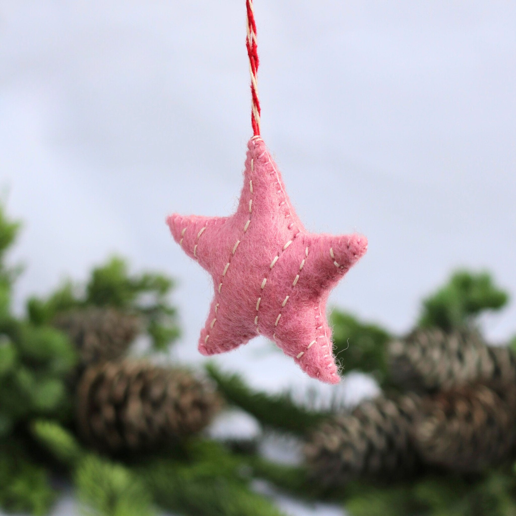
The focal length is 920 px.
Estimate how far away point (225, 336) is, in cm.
31.7
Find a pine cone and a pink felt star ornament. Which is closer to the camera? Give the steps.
Pine cone: pixel (141, 405), depth ~ 46.4 cm
Pink felt star ornament: pixel (268, 270), depth ~ 30.0 cm
Compare the depths: 30.0 < 46.4
Answer: pink felt star ornament
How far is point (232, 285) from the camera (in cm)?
30.6
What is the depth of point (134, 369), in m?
0.481
